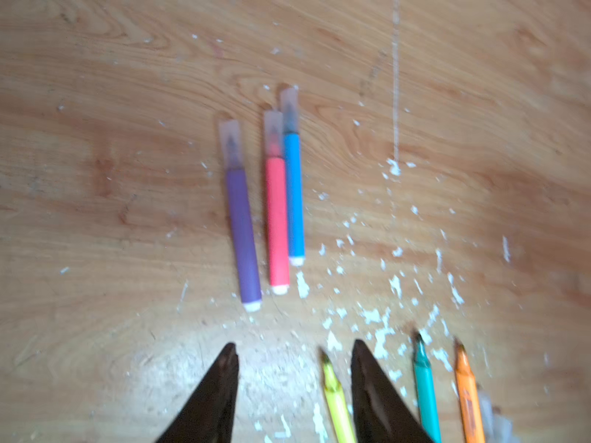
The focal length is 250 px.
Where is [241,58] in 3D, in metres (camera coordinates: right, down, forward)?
(-0.045, -0.127, 0.200)

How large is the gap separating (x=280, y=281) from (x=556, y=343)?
373 mm

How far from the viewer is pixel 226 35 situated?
197 millimetres

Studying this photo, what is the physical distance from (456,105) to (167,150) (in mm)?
301

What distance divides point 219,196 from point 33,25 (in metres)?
0.157

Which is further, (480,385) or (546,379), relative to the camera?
(546,379)

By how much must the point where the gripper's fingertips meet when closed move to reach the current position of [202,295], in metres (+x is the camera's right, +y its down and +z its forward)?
(-0.067, 0.004, 0.092)

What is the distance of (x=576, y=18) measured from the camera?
36.3 cm

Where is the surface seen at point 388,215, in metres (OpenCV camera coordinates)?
(0.090, -0.006, 0.245)

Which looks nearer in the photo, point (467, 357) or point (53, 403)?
point (53, 403)

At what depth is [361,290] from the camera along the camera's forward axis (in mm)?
233

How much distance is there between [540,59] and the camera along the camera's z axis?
33.2 cm

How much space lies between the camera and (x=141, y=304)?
0.174m

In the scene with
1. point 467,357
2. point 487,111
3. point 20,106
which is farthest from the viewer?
point 487,111

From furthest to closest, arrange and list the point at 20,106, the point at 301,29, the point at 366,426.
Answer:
the point at 301,29, the point at 20,106, the point at 366,426

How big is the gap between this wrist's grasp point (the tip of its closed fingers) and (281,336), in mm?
119

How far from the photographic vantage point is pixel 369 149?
24.0cm

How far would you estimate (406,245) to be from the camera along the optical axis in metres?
0.251

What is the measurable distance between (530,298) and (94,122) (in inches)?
18.59

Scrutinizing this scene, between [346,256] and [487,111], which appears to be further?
[487,111]

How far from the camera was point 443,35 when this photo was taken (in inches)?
10.84

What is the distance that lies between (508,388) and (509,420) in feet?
0.099

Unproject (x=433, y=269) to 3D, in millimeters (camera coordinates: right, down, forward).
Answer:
(142, 46, 261)

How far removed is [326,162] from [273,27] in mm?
118

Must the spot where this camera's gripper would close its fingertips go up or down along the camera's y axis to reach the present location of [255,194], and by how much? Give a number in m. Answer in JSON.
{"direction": "up", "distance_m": 0.069}

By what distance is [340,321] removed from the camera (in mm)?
225

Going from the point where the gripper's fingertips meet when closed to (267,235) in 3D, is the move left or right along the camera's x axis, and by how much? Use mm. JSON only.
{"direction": "left", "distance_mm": 20}
